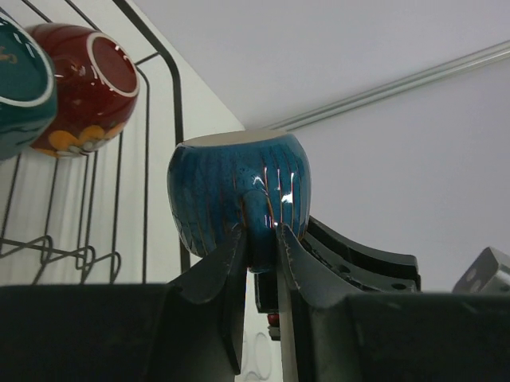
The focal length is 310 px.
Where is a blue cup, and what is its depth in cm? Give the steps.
Location: (247, 178)
Edge pixels: (170, 201), (309, 201)
Size in the image = 309 - 170 = 139 px
True size: about 7.4 cm
Depth = focal length * true size / size in the image = 310 * 7.4 / 139 = 16.5 cm
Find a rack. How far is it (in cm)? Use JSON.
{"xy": [88, 258], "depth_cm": 30.7}
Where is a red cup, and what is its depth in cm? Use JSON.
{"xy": [98, 83], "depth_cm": 24.2}
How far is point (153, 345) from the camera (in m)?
0.034
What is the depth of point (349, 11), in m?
0.619
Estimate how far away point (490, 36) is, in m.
0.751
